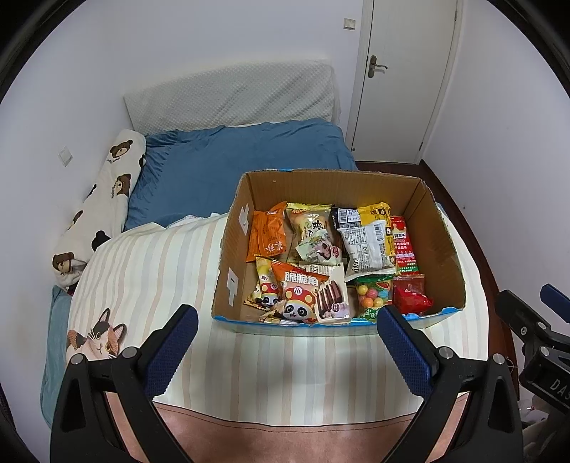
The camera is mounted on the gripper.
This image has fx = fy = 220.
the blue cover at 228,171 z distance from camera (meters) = 0.995
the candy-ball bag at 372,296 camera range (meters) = 0.287
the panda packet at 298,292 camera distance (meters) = 0.257
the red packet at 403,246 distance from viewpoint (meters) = 0.345
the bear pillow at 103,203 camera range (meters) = 0.767
